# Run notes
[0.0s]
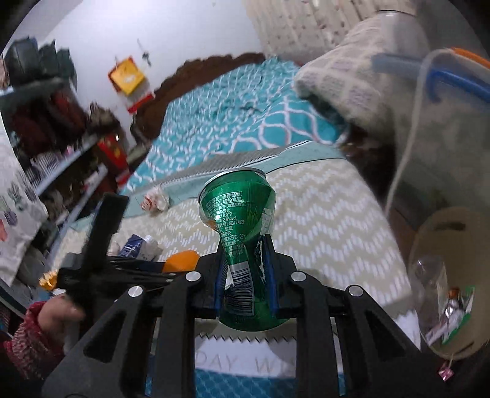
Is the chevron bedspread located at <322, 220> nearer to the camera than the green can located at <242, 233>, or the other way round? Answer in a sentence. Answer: That's the green can.
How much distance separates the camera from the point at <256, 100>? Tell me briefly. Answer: 0.934 m.
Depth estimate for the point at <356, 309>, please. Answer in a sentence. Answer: The depth is 0.053 m.
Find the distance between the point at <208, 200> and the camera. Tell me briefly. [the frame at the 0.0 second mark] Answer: About 0.116 m from the camera.
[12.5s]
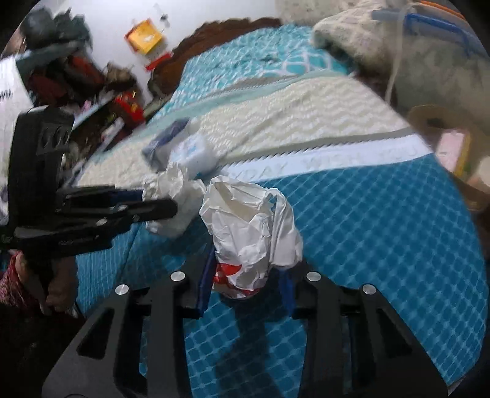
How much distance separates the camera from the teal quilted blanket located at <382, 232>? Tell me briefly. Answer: Somewhere near 0.116 m.
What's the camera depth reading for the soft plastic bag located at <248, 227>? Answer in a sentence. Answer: That's 0.095 m.
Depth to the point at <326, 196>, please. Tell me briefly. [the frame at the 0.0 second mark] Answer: Somewhere near 0.275 m.
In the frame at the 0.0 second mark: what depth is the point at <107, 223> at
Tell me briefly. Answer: Close to 0.147 m.
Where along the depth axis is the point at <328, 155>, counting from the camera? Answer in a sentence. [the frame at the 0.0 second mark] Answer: I'd say 0.345 m.
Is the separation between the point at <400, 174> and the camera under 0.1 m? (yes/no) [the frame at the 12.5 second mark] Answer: no
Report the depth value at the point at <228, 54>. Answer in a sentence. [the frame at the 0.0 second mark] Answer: It's 1.750 m away.
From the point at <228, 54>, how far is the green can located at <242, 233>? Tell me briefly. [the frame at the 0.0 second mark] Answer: Roughly 2.373 m.
